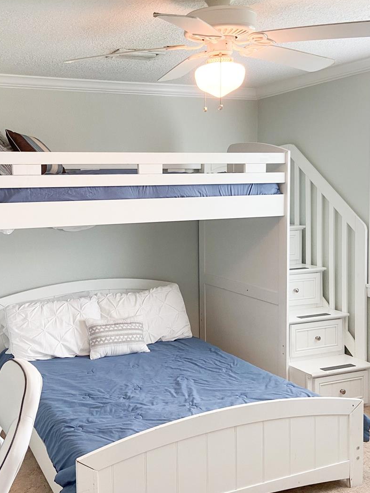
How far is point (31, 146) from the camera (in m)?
3.57
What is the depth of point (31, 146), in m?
3.57
